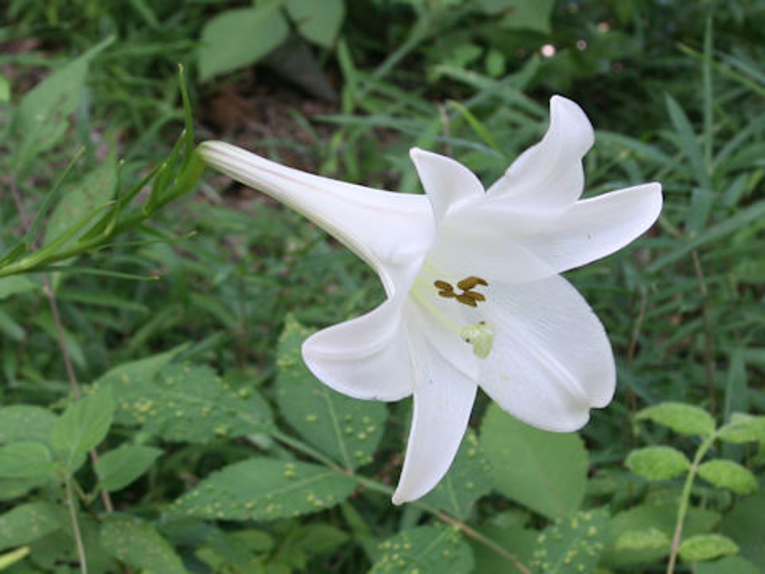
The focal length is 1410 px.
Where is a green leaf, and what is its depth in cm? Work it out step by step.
Pixel: (263, 491)
Opposite edges: (172, 504), (354, 482)
Size in pixels = sqrt((354 - 172)^2 + (504 - 482)^2) = 183 px
Actual size ≈ 6.0 cm
Depth = focal length * actual size / size in pixels = 1410 * 6.0 / 183 = 46.2 cm
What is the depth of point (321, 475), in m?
0.475
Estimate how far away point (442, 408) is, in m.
0.404
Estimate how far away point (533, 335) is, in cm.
43.3
